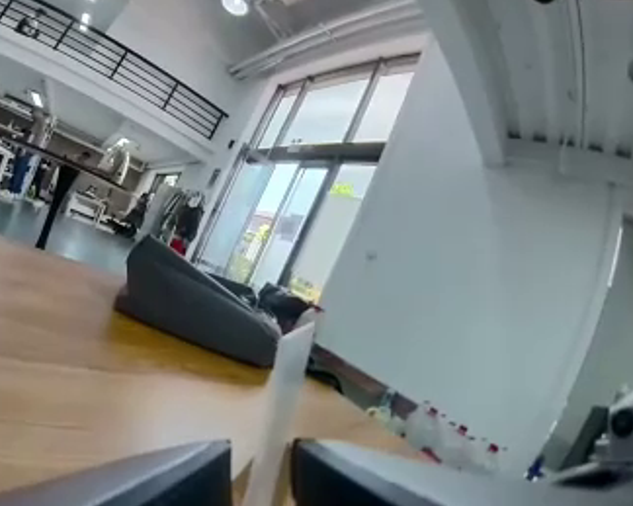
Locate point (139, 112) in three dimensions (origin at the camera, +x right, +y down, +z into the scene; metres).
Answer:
(-2.990, -2.610, 4.465)

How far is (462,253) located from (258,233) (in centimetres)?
295.9

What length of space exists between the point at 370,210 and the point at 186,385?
3.034m

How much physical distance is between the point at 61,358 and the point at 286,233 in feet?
13.202

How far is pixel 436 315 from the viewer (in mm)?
2399

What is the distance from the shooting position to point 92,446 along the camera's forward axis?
5.29 inches

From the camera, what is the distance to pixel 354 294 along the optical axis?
292.1cm

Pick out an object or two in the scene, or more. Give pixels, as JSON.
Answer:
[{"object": "card", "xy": [282, 391]}]

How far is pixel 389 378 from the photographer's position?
7.901ft

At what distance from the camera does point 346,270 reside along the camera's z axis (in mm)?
3082

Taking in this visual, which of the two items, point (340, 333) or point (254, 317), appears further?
point (340, 333)

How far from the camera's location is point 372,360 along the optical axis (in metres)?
2.562

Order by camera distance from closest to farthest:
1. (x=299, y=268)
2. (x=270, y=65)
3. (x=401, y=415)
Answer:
(x=401, y=415) < (x=299, y=268) < (x=270, y=65)

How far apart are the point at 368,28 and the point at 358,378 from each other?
15.055 ft

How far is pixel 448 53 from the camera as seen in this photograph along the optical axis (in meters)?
1.724

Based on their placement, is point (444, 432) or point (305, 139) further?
point (305, 139)

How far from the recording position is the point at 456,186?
269.6cm

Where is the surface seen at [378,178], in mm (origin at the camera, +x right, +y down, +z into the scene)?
(673, -807, 3255)
